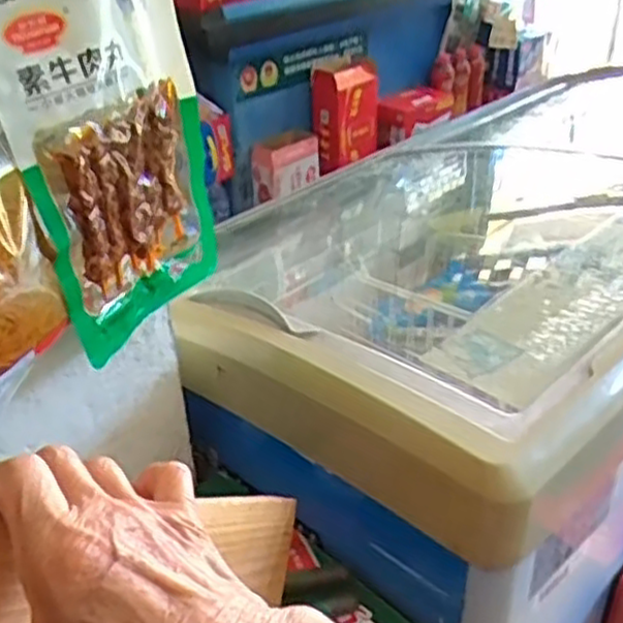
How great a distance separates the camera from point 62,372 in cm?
60.8

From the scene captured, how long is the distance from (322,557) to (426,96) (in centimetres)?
229.9

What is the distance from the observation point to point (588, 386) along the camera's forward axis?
23.13 inches

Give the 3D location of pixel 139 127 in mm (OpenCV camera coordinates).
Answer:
(-125, -134, 555)

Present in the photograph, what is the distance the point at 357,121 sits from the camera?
2.64 meters

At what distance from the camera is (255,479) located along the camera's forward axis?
0.74 m

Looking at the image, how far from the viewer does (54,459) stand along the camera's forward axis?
0.30 m

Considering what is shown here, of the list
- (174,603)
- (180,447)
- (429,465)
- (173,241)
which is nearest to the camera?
(174,603)

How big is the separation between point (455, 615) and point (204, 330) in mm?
329

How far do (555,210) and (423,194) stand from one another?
702 millimetres

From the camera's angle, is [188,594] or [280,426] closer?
[188,594]

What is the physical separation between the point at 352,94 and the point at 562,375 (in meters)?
2.22

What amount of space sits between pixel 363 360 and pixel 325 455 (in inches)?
3.27

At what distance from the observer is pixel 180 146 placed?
597 millimetres

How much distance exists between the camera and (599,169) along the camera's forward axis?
1573 millimetres

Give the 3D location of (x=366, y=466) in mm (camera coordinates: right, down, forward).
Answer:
(42, 119, 595)

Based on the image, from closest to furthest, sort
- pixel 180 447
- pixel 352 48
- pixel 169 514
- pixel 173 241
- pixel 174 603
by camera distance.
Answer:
pixel 174 603 → pixel 169 514 → pixel 173 241 → pixel 180 447 → pixel 352 48

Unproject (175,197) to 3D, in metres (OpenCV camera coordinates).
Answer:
(-0.109, -0.091, 0.611)

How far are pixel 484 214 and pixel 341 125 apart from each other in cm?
146.9

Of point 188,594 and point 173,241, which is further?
point 173,241

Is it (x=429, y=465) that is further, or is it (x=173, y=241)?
(x=173, y=241)

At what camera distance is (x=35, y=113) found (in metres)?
0.49

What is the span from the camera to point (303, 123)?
265.3 cm
